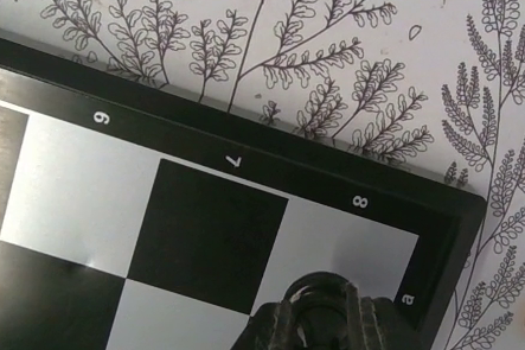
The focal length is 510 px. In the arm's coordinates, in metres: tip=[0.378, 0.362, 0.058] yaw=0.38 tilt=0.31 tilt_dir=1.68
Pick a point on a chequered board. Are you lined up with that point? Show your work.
Chequered board: pixel (70, 261)
Spot straight below the gripper: (326, 314)
Gap right in the picture ≈ -0.060 m
Gap up in the picture ≈ 0.003 m
Picture right, in the arm's axes = (cos(yaw), sin(yaw)) = (cos(0.38), sin(0.38)) = (0.929, 0.371)
Picture up, in the arm's axes = (-sin(yaw), cos(yaw)) = (-0.371, 0.929)
Move = gap right × picture right + gap up × picture up = -0.060 × (0.929, 0.371) + 0.003 × (-0.371, 0.929) = (-0.057, -0.019) m
Goal = tip + move = (0.378, 0.362) + (-0.057, -0.019) = (0.321, 0.343) m
Distance to move = √((-0.057)² + (-0.019)²) = 0.060 m
Lined up (within 0.02 m)? 0.060 ≥ 0.02, so no
